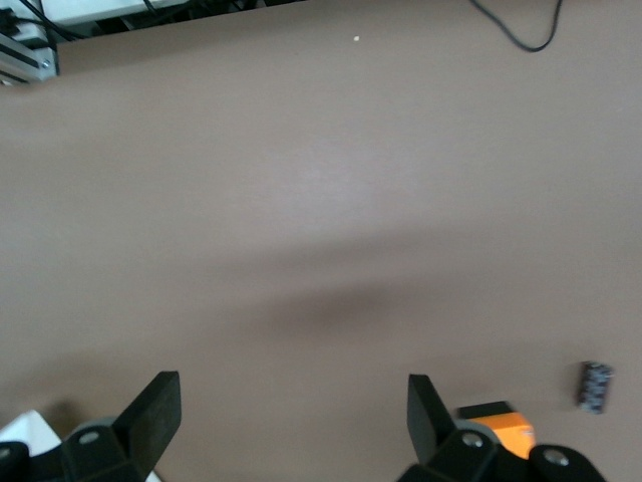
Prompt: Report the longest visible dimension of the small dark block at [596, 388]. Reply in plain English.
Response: About 2.7 inches.

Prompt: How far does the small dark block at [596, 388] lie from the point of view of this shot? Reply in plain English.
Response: That's 20.0 inches.

